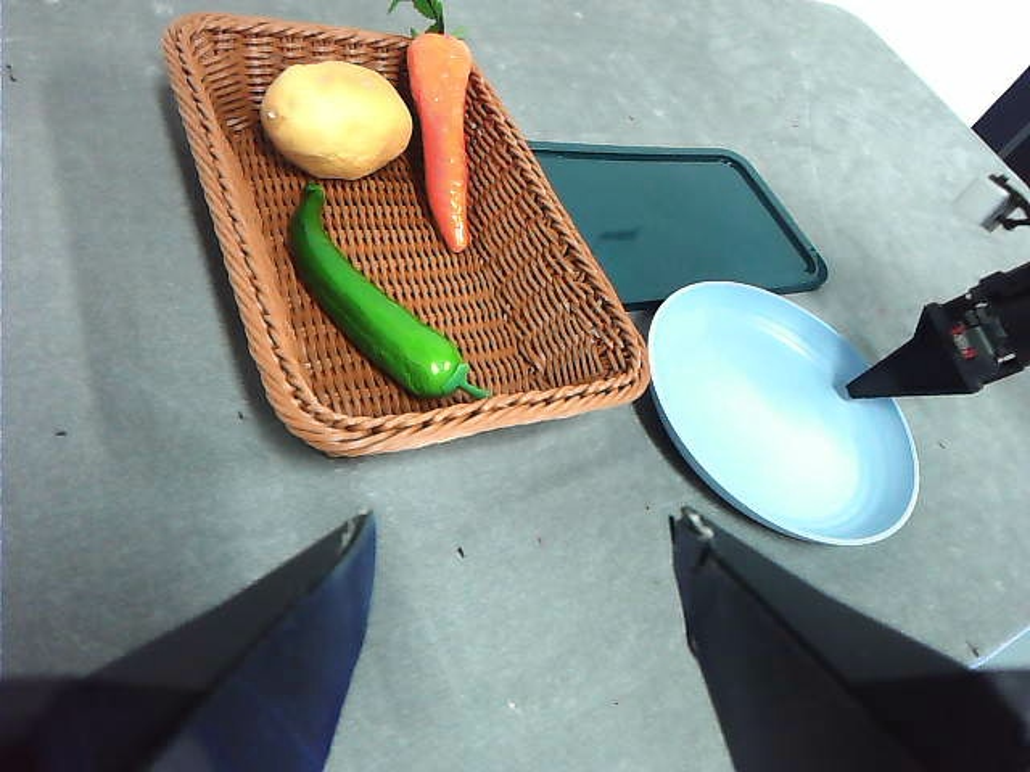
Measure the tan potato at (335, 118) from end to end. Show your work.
Real size ~ 7.3 cm
Edges: (292, 161), (379, 75)
Size in the image = sqrt((379 - 292)**2 + (161 - 75)**2) = 122 px
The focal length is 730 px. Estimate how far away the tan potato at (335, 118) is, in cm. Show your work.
Depth = focal length * real size / size in the image = 730 * 7.3 / 122 = 43.7 cm
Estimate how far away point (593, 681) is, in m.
0.338
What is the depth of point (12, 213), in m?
0.367
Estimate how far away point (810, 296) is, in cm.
60.0
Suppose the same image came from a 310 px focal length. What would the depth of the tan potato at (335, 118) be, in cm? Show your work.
Depth = focal length * real size / size in the image = 310 * 7.3 / 122 = 18.5 cm
